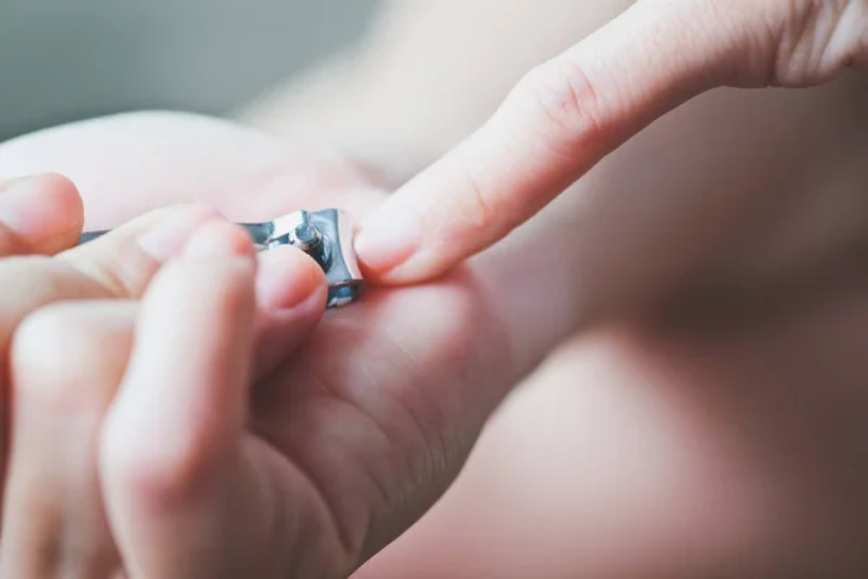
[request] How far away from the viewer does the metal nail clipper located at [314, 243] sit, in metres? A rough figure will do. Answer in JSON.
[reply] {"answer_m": 0.25}
